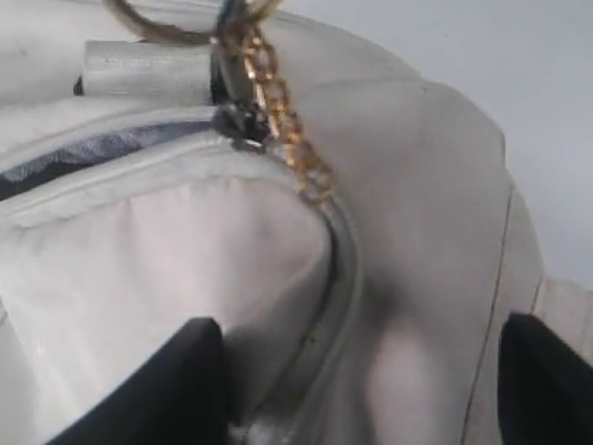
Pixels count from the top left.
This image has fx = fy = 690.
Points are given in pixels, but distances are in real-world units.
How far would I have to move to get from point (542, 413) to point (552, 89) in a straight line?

My estimate is 417mm.

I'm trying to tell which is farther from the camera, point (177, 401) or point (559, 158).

It would be point (559, 158).

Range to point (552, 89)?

About 466mm from the camera.

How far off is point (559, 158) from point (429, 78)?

Just about 123mm.

